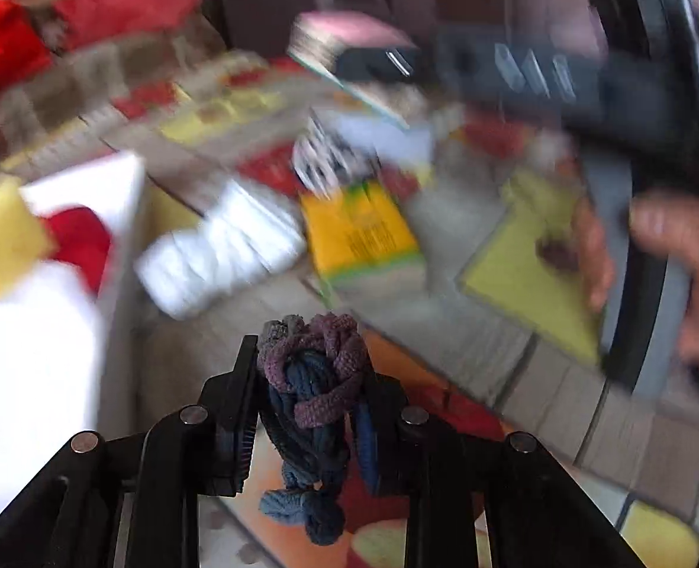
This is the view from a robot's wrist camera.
### Is distance camera to the red ball at 80,240 smaller than 0.39 m? True or false?
True

### distance from camera to the white tray at 122,240? Use meters.
Around 0.174 m.

### What's the distance to the yellow tissue pack at 358,235 from the camera position? Use meters.
Close to 0.186 m.

